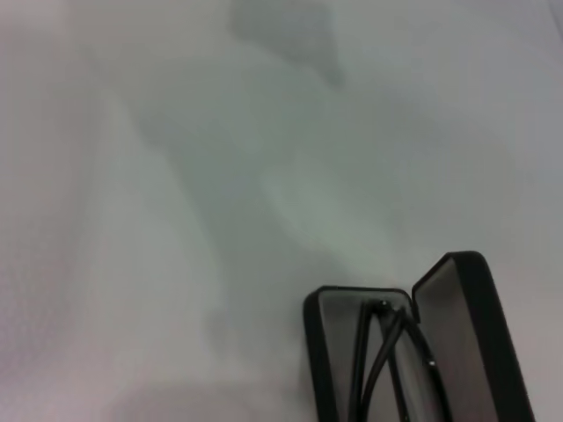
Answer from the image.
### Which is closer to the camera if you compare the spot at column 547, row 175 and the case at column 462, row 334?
case at column 462, row 334

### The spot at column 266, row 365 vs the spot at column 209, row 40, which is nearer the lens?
spot at column 266, row 365

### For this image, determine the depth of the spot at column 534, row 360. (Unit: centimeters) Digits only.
34.3

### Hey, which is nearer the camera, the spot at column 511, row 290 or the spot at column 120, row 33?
spot at column 120, row 33

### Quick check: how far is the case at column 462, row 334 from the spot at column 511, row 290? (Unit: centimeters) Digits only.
14.2

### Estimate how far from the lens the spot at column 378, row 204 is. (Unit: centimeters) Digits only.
33.8

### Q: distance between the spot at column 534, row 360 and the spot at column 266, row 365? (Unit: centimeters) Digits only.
18.9

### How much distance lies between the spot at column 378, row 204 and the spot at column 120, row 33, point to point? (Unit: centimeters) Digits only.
18.3

